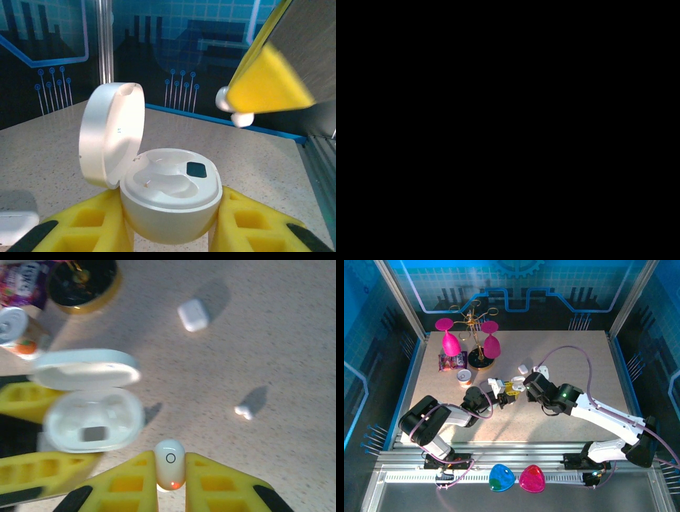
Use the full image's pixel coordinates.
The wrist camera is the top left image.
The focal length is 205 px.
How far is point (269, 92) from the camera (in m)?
0.10
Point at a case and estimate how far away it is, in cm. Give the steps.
Position in the image: (169, 196)
Opposite edges: (87, 104), (206, 231)
Apparent size = √((206 − 87)² + (231 − 104)²) = 174 px
Physical size ≈ 5.9 cm
Distance from the camera = focal length × physical size / apparent size = 205 × 5.9 / 174 = 7.0 cm
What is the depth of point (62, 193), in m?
0.33
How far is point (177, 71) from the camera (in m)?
0.71
